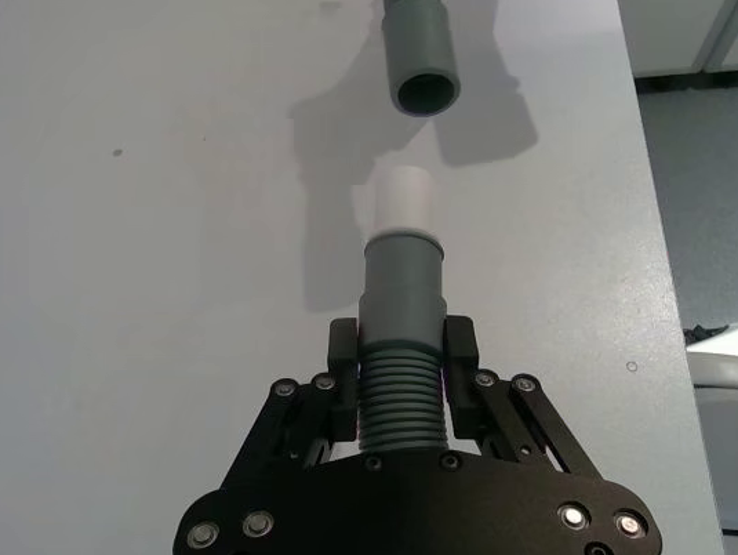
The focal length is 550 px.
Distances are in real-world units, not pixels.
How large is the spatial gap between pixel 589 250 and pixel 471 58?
0.14m

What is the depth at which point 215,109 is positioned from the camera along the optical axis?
328 mm

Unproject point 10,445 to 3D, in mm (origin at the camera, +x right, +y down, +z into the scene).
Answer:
(-162, 76, 247)

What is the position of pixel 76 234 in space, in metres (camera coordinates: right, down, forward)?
(-0.159, -0.024, 0.296)

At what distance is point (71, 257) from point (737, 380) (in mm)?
704

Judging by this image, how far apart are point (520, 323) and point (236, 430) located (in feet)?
0.46

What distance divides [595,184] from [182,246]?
0.22 metres

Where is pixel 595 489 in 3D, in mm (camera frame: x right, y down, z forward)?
(46, 43, 110)

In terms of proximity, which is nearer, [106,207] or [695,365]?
[106,207]

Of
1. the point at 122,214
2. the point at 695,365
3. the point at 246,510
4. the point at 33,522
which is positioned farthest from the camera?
the point at 695,365

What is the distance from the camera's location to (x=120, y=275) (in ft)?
0.93

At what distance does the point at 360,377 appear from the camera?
0.524 ft

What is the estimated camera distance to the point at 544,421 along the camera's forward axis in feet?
0.45

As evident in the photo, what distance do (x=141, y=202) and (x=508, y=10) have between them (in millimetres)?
258

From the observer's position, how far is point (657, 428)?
0.23 meters

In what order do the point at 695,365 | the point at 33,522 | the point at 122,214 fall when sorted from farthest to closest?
the point at 695,365 → the point at 122,214 → the point at 33,522

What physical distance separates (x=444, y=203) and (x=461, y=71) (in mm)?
96

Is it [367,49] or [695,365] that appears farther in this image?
[695,365]

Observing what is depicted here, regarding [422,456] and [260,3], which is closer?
[422,456]

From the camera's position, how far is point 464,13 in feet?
1.15

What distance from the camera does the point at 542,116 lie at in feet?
1.01

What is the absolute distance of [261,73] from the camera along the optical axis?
0.34 meters

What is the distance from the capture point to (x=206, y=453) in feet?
0.79
